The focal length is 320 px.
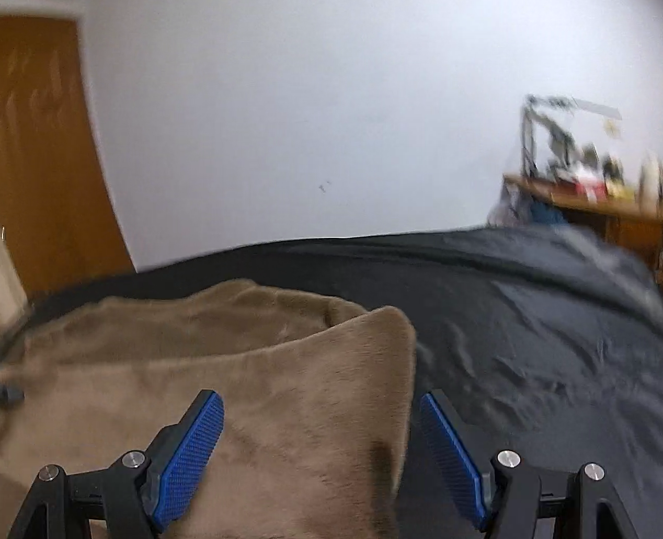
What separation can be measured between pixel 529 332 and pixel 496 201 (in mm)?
1574

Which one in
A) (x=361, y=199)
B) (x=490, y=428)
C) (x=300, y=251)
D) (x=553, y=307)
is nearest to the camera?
(x=490, y=428)

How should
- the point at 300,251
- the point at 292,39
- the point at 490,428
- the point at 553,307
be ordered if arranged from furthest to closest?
the point at 292,39 → the point at 300,251 → the point at 553,307 → the point at 490,428

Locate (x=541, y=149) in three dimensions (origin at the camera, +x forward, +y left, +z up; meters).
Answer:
(1.419, -1.149, 0.697)

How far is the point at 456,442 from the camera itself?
79mm

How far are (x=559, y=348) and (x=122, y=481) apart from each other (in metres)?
0.31

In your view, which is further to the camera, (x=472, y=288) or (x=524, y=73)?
(x=524, y=73)

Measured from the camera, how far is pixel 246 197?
5.336 feet

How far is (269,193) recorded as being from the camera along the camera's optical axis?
162.0 centimetres

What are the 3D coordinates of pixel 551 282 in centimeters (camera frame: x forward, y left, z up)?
(31.1, -25.5, -0.7)

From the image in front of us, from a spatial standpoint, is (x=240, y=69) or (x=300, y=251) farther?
(x=240, y=69)

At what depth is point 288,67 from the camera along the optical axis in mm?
1318

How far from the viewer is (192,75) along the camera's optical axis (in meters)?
1.29

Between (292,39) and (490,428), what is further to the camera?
(292,39)

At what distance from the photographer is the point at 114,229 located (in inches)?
62.05

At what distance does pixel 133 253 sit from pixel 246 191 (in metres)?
0.85

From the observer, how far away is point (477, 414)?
0.19 m

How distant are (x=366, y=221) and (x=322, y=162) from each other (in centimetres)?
37.7

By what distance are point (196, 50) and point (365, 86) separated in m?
0.84

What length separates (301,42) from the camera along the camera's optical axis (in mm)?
1252

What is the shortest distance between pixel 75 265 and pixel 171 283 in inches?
50.05

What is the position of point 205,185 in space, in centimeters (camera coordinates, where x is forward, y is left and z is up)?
(159.7, 66.3, 46.0)

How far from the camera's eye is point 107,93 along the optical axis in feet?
4.13
